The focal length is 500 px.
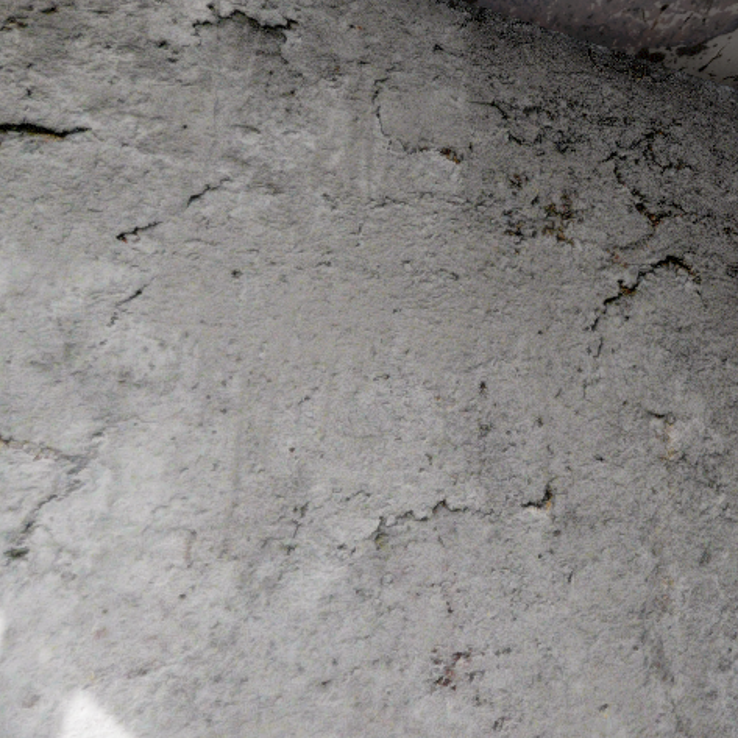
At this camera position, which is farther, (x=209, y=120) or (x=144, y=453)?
(x=209, y=120)

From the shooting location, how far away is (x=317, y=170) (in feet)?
9.71

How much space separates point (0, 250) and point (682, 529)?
3.77 metres

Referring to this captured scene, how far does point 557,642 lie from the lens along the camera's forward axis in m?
2.35

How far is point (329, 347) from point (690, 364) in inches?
90.9

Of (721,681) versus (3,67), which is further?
(3,67)

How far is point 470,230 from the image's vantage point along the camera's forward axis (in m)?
3.03

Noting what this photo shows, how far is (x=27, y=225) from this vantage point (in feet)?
8.42

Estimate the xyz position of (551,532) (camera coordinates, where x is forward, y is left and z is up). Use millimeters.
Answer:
(2527, -982, -880)

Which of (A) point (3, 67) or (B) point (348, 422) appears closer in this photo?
(B) point (348, 422)

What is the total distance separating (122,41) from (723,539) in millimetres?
4401

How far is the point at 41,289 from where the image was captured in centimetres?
248

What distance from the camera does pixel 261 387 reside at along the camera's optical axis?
2.51 metres

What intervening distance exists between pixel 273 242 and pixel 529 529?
2.04 metres

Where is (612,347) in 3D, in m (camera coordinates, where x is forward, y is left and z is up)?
(2.96, -1.52, 0.13)

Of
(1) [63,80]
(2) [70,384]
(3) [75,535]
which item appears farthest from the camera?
(1) [63,80]

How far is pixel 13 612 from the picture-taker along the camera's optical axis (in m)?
2.06

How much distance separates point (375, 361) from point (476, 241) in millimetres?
1022

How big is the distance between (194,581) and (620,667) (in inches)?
84.2

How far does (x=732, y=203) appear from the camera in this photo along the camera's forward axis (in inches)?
140

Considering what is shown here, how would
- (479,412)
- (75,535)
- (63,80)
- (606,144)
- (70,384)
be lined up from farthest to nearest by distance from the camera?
1. (606,144)
2. (63,80)
3. (479,412)
4. (70,384)
5. (75,535)

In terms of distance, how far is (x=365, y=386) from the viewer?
2605 millimetres

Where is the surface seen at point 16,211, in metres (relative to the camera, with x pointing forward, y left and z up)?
(2.58, 1.62, 0.72)
